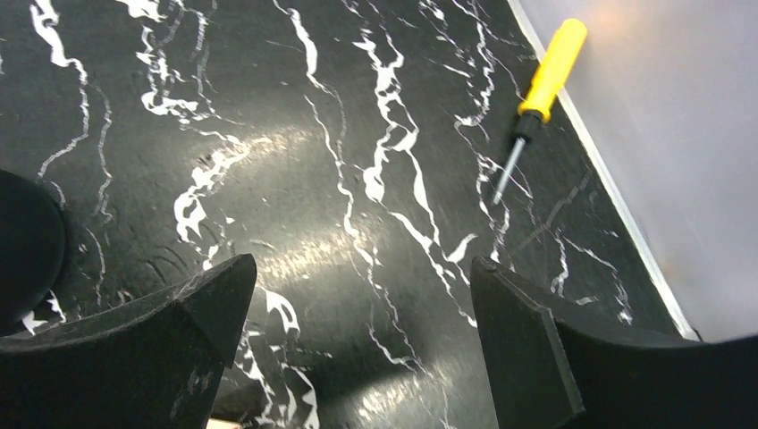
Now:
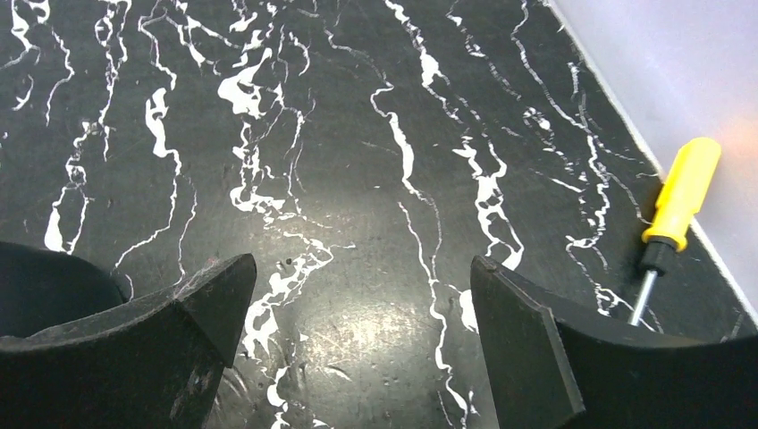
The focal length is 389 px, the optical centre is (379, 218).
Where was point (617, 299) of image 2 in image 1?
[495, 166]
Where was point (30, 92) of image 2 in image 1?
out of view
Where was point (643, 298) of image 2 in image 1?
[512, 160]
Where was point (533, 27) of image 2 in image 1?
out of view
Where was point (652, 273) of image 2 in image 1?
[521, 140]
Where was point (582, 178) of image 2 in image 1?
[471, 63]
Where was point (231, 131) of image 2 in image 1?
[132, 36]
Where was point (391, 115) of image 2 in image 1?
[292, 12]
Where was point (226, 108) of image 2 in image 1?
[122, 12]
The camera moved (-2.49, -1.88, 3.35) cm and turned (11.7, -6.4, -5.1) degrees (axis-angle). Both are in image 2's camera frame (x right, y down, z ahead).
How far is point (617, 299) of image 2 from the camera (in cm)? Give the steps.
In image 1: (495, 166)
Lens distortion: small
Corrected for the turn = (495, 166) rotated by (-11.7, 6.4, 5.1) degrees = (544, 258)
Parallax in x = 544 - 617 = -73 px
Pixels from centre = 544 - 379 = 165 px
Depth = (focal length * move right - pixels from centre * move ahead) / parallax = (389 * (-2.49) - 165 * 3.35) / (-73) = (-968.61 - 552.75) / (-73) = -1521.36 / (-73) = 20.8 cm
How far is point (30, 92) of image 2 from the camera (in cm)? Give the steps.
In image 1: out of view, so can't triangulate
Depth ≈ 24.4 cm
